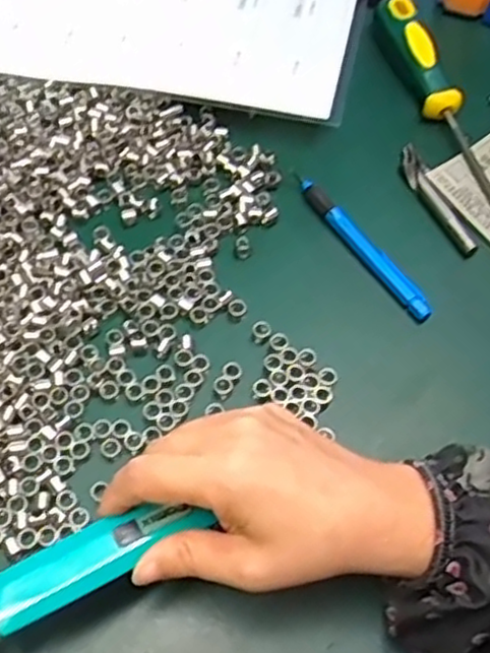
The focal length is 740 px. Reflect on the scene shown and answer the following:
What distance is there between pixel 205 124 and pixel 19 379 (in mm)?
219

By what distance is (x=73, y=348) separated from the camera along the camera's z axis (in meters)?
0.416

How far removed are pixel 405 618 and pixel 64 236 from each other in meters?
0.292

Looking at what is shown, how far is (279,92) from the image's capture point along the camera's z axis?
0.506 m

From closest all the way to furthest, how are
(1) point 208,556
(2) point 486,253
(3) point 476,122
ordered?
(1) point 208,556, (2) point 486,253, (3) point 476,122

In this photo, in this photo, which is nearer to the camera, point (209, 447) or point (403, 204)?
point (209, 447)

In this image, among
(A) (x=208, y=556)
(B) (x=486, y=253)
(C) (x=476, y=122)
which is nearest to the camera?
(A) (x=208, y=556)

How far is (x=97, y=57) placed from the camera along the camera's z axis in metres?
0.525

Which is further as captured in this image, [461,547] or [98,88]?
[98,88]

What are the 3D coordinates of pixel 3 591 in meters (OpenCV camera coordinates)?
(-0.099, 0.109, 0.293)

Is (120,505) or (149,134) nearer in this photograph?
(120,505)

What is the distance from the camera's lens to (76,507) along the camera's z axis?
14.60 inches

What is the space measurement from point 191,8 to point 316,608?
1.399 ft

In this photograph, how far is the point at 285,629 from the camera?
1.164 feet

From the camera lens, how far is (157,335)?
16.69 inches

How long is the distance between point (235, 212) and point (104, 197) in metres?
0.086

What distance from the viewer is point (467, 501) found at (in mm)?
312

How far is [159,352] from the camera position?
42.0cm

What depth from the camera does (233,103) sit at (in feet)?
1.665

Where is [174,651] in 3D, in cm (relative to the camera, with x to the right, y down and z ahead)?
(-3.4, 15.6, 34.6)

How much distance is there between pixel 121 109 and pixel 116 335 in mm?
173

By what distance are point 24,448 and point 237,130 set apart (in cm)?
25.8

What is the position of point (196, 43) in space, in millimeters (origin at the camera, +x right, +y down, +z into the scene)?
(-35, -200, 528)
